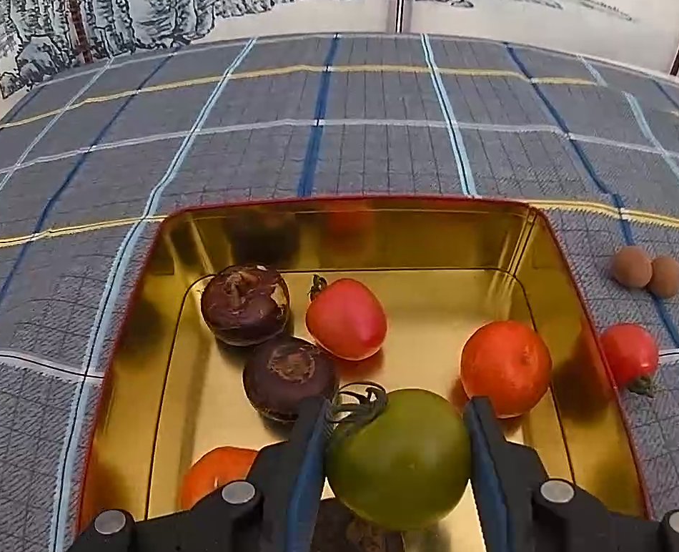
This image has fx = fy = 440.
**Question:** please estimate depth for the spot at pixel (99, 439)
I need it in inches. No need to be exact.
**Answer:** 5 inches, roughly.

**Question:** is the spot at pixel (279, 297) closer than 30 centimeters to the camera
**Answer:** Yes.

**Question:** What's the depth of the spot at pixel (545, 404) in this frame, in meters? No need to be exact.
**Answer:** Roughly 0.17 meters.

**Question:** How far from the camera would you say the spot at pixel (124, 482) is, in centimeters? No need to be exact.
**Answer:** The camera is 13 centimeters from the spot at pixel (124, 482).

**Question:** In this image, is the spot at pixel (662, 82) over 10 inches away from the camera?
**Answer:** Yes.

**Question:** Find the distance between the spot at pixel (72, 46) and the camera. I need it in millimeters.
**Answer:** It's roughly 542 millimeters from the lens.

